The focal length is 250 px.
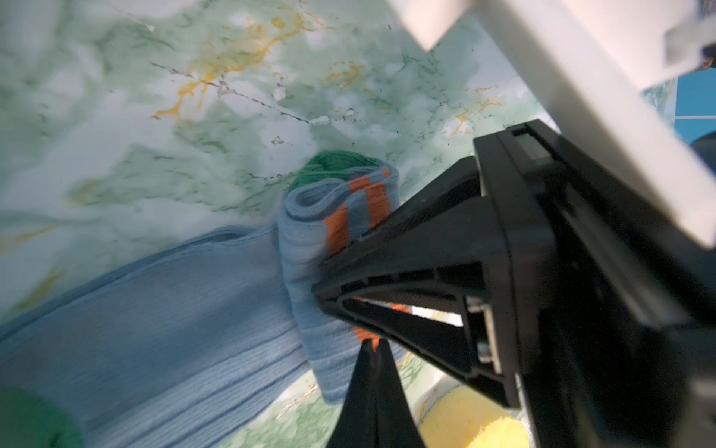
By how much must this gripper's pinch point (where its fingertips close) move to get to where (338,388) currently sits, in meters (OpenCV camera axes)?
(-0.015, 0.027, 0.022)

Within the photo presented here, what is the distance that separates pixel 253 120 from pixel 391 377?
111 mm

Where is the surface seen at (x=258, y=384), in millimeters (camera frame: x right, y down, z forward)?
(-54, 79, 119)

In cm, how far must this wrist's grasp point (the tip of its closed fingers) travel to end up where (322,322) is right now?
3.0

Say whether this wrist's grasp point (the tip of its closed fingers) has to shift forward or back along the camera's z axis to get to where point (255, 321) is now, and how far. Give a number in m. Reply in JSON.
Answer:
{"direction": "forward", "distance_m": 0.022}

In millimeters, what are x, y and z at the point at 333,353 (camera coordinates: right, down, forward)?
(-18, 63, 115)

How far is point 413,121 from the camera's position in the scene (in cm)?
15.9

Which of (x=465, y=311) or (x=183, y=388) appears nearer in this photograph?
(x=465, y=311)

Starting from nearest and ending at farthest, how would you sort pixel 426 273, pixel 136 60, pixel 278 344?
pixel 426 273
pixel 136 60
pixel 278 344

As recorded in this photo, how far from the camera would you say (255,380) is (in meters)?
0.118

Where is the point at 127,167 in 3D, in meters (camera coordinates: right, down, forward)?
(-0.093, -0.014, 0.095)

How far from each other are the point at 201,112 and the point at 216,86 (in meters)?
0.012

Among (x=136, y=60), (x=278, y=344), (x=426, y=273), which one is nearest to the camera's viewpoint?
(x=426, y=273)

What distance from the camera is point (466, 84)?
0.177 meters

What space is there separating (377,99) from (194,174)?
9.9 centimetres

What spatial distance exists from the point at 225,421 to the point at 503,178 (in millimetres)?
148

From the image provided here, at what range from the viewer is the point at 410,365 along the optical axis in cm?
18.0

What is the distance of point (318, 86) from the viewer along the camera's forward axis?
0.127 meters

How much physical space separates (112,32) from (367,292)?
126 mm

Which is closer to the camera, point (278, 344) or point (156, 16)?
point (156, 16)

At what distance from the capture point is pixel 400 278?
8.0 centimetres

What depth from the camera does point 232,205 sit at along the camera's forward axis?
11.4cm

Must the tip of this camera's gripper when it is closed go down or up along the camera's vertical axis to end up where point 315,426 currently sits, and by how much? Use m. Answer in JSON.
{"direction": "down", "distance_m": 0.070}

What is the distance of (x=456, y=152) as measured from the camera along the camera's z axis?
180 mm

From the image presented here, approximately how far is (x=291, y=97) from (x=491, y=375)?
0.429 ft

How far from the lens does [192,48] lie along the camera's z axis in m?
0.101
